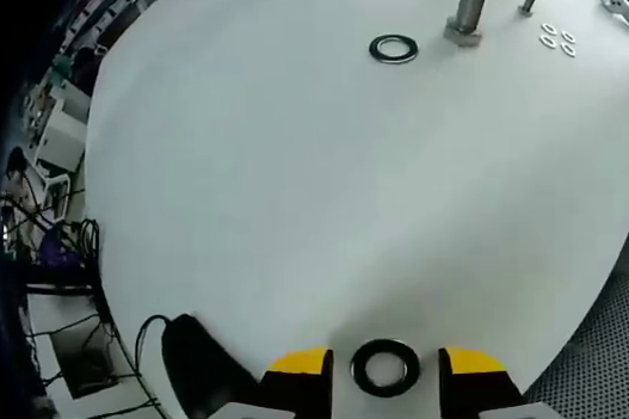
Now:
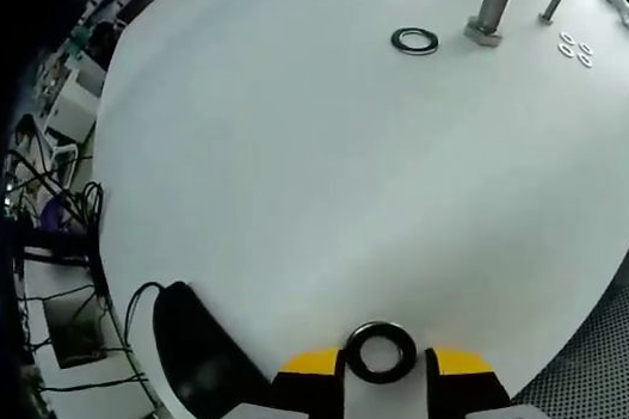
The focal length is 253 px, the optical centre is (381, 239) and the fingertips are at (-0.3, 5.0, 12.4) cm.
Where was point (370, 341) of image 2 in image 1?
[375, 357]
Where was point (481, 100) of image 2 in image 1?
[466, 105]
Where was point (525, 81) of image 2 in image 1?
[509, 79]
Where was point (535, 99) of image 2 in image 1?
[520, 97]
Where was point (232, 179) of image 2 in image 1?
[223, 207]
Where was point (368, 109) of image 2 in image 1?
[352, 125]
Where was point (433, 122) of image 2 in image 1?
[419, 133]
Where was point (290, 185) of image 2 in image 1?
[281, 209]
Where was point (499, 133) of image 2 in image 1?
[486, 136]
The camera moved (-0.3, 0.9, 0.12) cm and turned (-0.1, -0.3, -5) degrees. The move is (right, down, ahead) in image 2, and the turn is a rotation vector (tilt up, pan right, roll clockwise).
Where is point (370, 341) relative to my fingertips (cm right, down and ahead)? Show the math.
Match in image 1: (375, 357)
Lens distortion: too large to triangulate
Depth by eye ≈ 12.6 cm
Right of the camera ≈ -0.6 cm
Down from the camera ≈ 5.4 cm
Offset = (right, down, depth) − fingertips = (-0.6, 5.4, 12.6) − (-0.3, 5.0, 12.4) = (-0.3, 0.4, 0.2) cm
If I closed now, would that point be between the fingertips? yes
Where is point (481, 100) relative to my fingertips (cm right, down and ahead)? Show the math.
Match in image 1: (466, 105)
Lens distortion: too large to triangulate
Depth by eye ≈ 13.8 cm
Right of the camera ≈ 6.5 cm
Down from the camera ≈ -9.1 cm
Offset = (right, down, depth) − fingertips = (6.5, -9.1, 13.8) − (-0.3, 5.0, 12.4) = (6.8, -14.1, 1.4) cm
If I closed now, would that point be between the fingertips? no
